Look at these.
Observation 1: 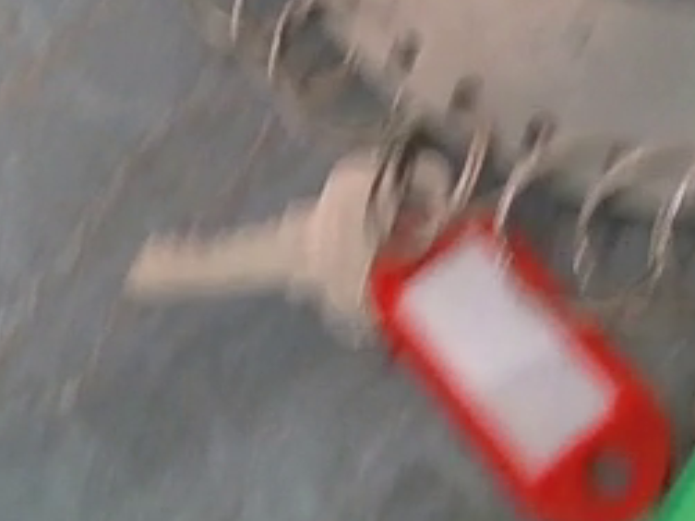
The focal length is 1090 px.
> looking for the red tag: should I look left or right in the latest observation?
Right.
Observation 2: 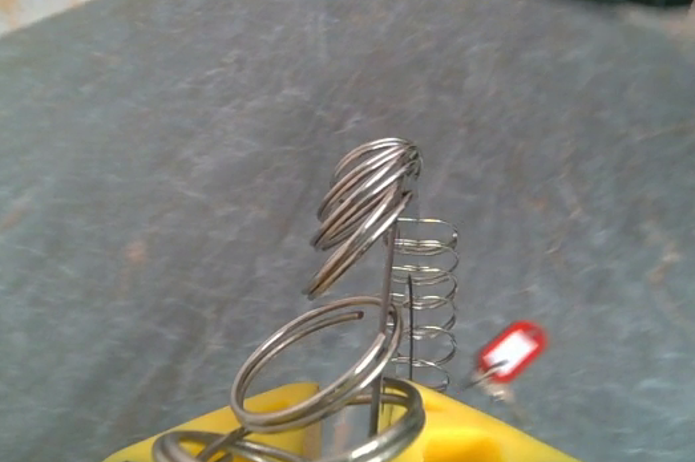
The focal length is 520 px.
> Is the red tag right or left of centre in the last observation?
Right.
